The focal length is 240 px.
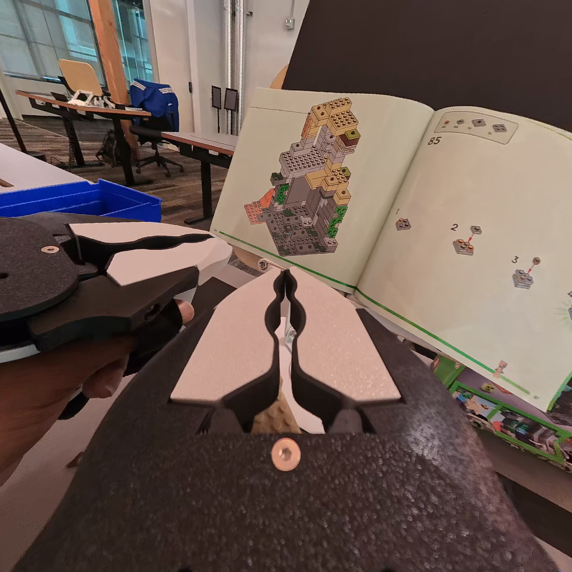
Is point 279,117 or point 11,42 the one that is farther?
point 11,42

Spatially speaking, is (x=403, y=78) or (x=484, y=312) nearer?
(x=484, y=312)

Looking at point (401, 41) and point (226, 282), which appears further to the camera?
point (226, 282)

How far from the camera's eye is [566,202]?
172 millimetres

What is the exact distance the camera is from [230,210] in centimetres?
29.2

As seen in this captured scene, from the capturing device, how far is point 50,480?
22.9 centimetres

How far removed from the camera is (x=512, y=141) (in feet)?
0.575

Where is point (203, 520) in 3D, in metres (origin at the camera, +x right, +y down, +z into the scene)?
(-0.014, 0.040, 0.041)

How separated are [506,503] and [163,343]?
5.76 inches

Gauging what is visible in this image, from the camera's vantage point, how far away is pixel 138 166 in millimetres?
3396

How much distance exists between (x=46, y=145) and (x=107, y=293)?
5.532 metres

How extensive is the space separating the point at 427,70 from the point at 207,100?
548.4 cm

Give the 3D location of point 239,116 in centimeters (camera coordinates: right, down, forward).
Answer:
(-88.6, -320.9, 453.1)

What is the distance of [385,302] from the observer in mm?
199

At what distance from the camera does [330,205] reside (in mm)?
237

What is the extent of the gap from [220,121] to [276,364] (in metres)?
5.718

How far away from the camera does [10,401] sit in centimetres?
9.8
